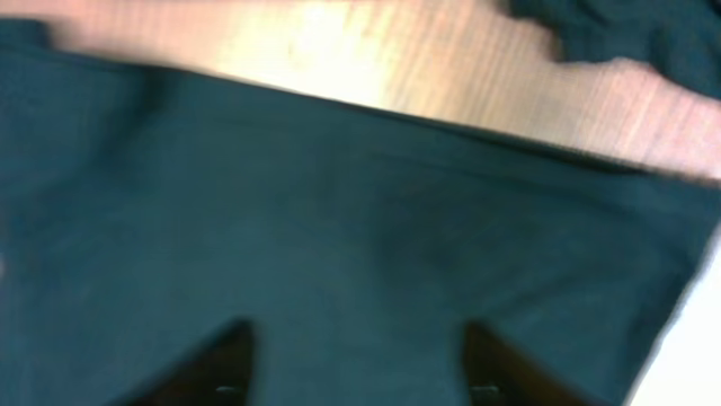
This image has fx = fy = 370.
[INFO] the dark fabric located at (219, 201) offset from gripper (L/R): Left 3 inches
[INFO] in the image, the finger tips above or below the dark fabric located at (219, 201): Below
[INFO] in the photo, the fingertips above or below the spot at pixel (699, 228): Below
